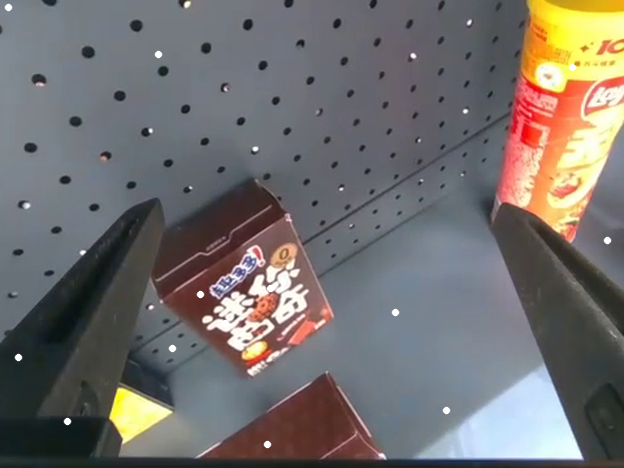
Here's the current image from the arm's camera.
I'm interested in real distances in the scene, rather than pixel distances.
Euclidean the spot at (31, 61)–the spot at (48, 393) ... 17 centimetres.
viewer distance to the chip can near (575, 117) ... 25 centimetres.
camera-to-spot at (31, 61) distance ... 18 centimetres.
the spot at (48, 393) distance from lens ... 6 centimetres.
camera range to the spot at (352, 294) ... 38 centimetres.
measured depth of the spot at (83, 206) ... 24 centimetres.
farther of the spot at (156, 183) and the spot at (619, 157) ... The spot at (619, 157).
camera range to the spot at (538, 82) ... 25 centimetres.
